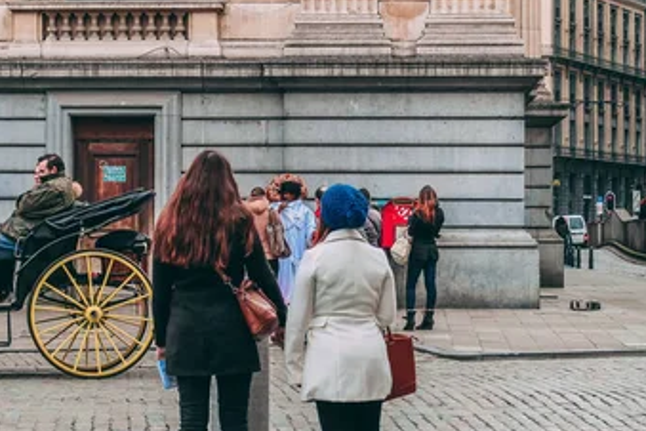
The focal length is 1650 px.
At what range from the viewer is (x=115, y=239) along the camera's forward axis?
1464 centimetres

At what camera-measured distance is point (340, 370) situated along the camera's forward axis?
7.79m

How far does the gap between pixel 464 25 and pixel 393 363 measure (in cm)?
1583

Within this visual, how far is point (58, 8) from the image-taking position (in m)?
23.7

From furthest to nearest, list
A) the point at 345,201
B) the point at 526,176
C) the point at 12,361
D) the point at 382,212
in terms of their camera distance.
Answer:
the point at 526,176 → the point at 382,212 → the point at 12,361 → the point at 345,201

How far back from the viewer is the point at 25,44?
23750 mm

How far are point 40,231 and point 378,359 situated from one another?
7276 mm

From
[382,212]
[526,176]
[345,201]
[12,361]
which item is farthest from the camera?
[526,176]

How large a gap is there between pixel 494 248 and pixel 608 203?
178 ft

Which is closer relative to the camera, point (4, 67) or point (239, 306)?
point (239, 306)

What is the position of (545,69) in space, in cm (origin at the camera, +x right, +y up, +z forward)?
(321, 210, 2396)

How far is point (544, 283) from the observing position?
3022cm

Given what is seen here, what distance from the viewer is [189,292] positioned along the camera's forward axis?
8230 millimetres

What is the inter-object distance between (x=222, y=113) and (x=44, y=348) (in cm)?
964

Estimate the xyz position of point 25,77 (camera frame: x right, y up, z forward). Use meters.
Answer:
(-4.26, 1.98, 23.54)

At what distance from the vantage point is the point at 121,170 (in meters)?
24.2

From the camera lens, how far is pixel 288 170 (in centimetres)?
2348

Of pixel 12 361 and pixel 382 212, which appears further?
pixel 382 212

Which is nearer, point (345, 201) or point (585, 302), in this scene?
point (345, 201)

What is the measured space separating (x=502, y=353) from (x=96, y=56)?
29.7 feet

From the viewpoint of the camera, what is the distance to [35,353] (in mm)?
16801

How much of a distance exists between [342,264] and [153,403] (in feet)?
17.2

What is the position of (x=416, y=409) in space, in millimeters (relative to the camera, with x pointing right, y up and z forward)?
(712, -1477, 12689)
